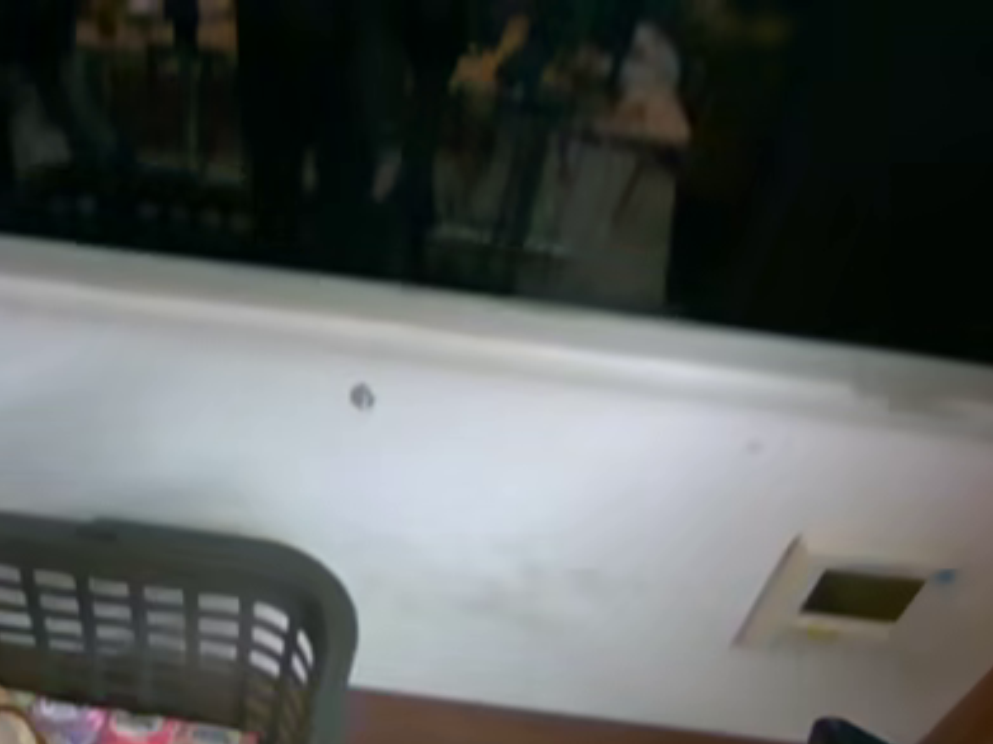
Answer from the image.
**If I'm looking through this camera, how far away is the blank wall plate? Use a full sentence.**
The photo places the blank wall plate at a depth of 654 mm.

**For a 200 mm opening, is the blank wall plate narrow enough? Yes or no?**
Yes.

